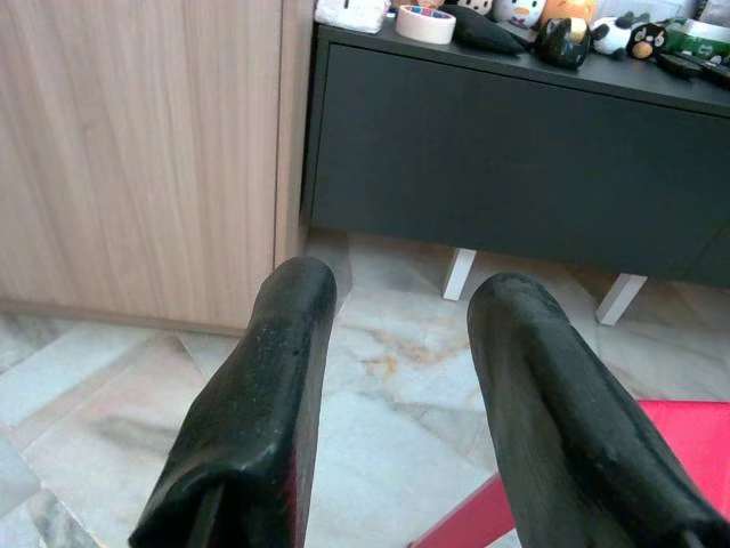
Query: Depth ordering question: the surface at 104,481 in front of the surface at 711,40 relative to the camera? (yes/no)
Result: Yes
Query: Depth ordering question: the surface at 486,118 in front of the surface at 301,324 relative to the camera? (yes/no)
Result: No
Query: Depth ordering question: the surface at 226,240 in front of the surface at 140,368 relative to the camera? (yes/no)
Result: Yes
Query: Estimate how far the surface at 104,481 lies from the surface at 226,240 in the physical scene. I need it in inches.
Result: 15.5
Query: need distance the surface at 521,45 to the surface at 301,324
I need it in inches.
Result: 34.0
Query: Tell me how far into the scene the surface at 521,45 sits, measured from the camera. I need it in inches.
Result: 31.0
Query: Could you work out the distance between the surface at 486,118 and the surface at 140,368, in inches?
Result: 29.0
